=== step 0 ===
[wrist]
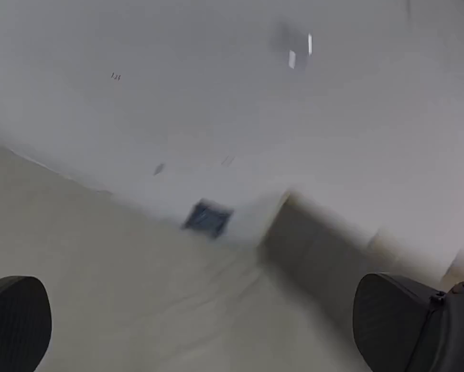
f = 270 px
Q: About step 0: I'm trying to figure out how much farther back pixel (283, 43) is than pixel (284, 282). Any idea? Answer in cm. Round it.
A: 20 cm
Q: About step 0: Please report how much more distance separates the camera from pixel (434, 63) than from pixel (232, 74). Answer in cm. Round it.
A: 37 cm
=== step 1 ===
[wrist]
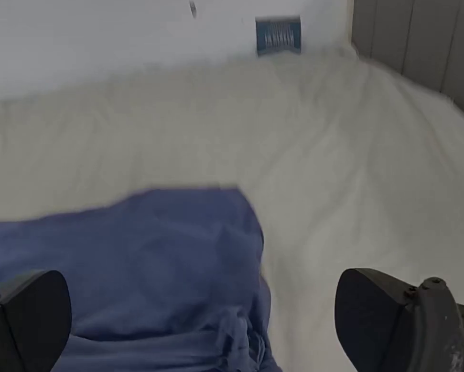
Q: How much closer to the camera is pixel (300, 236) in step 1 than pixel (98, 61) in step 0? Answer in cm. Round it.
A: 62 cm
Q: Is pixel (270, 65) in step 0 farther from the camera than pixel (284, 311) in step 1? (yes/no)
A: yes
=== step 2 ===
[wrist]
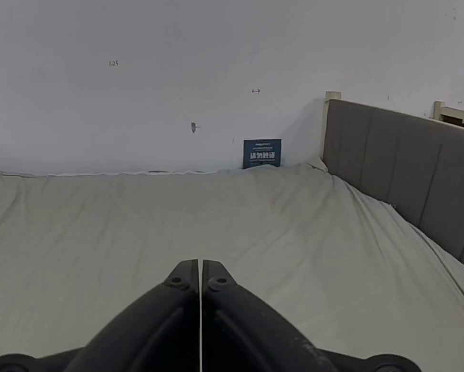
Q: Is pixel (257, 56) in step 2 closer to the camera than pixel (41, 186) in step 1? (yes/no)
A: no
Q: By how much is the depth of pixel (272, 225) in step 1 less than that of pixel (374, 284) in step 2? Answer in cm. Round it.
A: 14 cm
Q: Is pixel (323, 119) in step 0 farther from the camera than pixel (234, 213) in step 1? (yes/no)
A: yes
